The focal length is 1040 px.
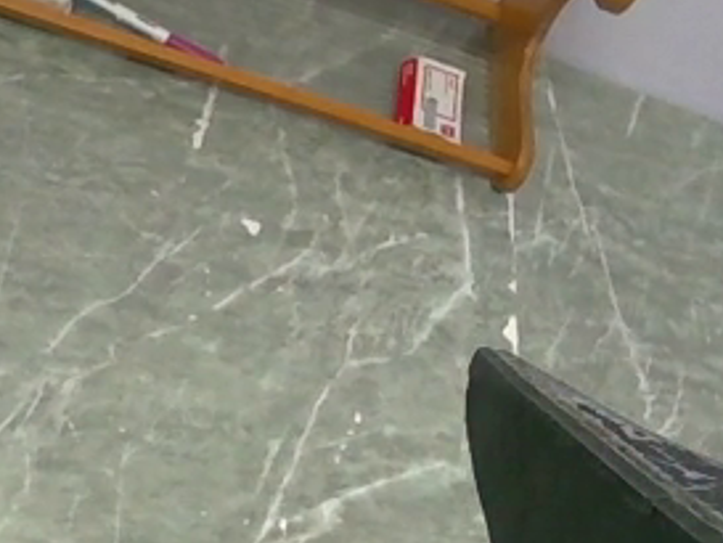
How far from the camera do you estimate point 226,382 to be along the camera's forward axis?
570 millimetres

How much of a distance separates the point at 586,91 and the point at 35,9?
446 millimetres

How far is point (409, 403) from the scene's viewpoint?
0.615 metres

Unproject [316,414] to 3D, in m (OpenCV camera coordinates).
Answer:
(-0.026, 0.079, 0.584)

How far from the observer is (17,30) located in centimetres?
64.9

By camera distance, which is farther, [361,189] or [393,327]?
[361,189]

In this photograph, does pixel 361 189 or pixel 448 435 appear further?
pixel 361 189

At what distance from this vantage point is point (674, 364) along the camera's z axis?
725 millimetres

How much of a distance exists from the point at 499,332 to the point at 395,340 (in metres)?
0.075

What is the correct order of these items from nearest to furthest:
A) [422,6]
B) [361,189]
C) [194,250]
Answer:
[194,250], [361,189], [422,6]

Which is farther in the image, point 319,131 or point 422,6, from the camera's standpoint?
point 422,6

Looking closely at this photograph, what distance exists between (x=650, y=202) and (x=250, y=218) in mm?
328

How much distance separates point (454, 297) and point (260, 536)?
0.218 metres

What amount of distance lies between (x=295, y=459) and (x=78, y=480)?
0.393ft

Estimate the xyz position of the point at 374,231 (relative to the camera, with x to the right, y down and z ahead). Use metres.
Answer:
(0.007, -0.026, 0.679)

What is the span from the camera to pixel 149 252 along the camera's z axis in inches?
23.46

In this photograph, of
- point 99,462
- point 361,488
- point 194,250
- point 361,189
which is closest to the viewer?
point 99,462

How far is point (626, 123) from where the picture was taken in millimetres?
859

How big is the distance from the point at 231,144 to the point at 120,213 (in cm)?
10.2

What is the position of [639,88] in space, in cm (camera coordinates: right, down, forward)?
(22.4, -15.1, 89.3)

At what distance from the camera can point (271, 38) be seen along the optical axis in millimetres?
742

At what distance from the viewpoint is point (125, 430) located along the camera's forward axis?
52.9cm

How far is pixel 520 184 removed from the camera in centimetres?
74.0
